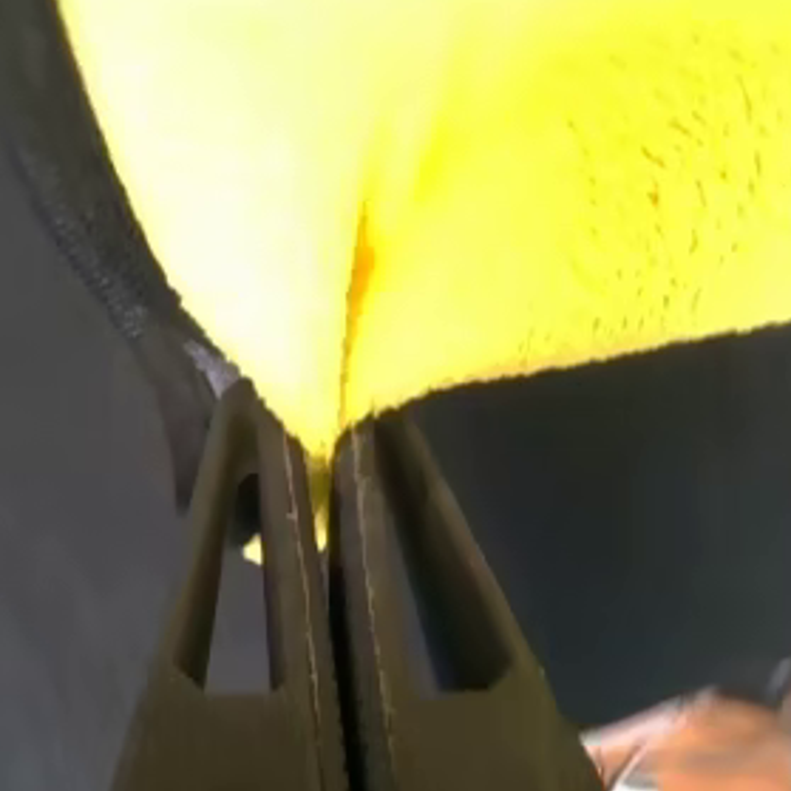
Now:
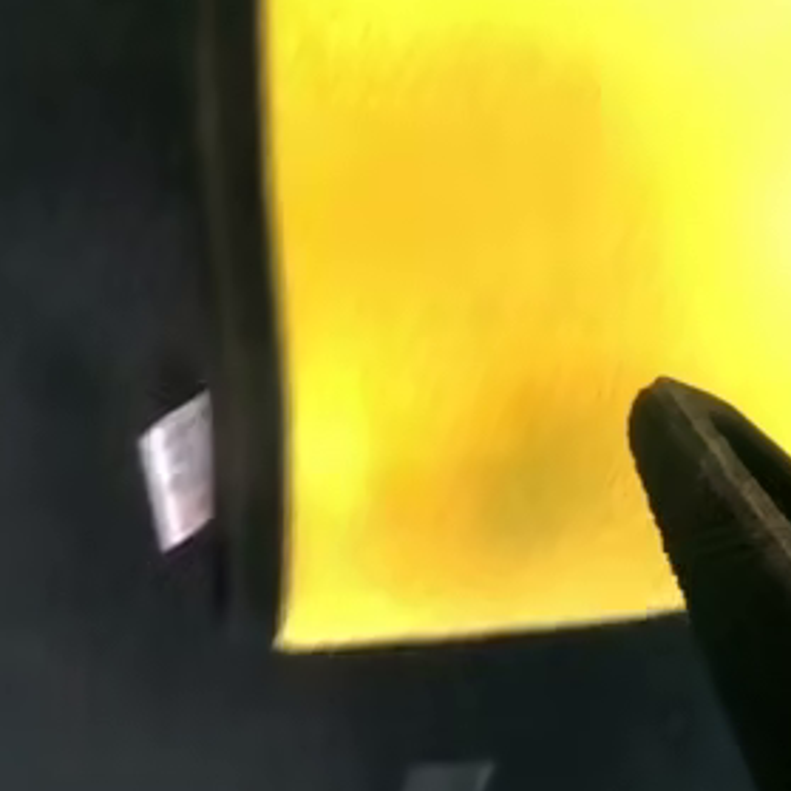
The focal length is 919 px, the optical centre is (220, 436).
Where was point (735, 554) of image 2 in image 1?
on the gripper
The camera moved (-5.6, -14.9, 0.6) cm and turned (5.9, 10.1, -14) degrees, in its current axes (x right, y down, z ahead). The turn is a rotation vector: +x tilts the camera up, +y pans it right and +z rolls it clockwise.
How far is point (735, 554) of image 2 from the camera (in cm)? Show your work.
Same point in image 1: it moves with the camera, so can't triangulate
Estimated depth ~ 9.7 cm
